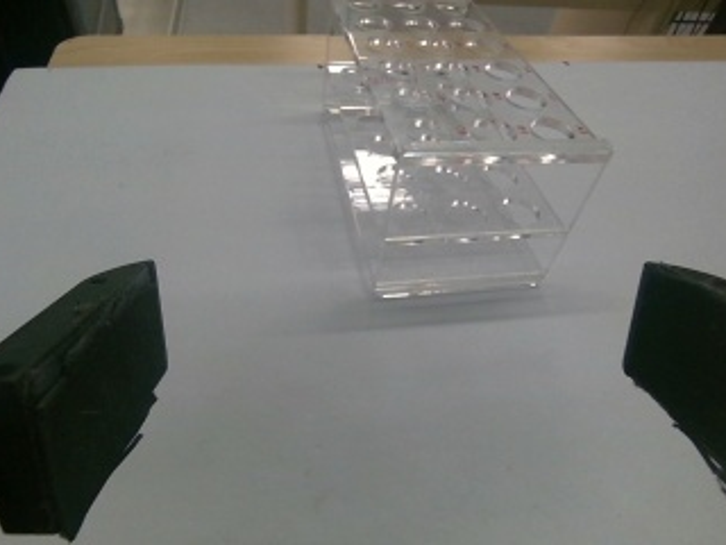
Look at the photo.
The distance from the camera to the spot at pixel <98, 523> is 14 cm.
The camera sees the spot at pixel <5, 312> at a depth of 19 cm.
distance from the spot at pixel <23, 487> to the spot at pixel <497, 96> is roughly 20 cm
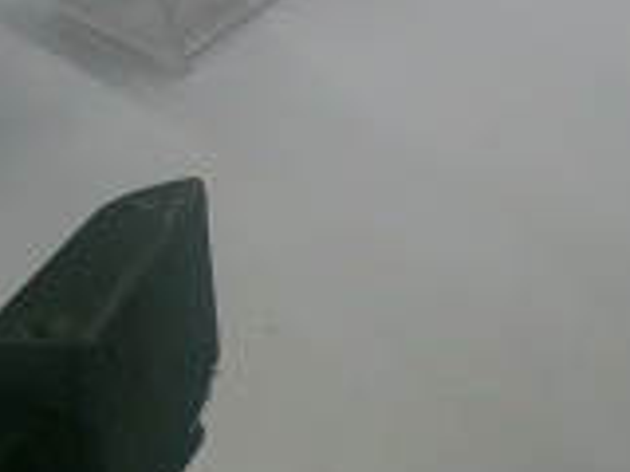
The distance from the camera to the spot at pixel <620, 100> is 26 cm.
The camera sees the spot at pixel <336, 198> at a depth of 26 cm.
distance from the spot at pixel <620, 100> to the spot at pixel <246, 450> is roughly 16 cm
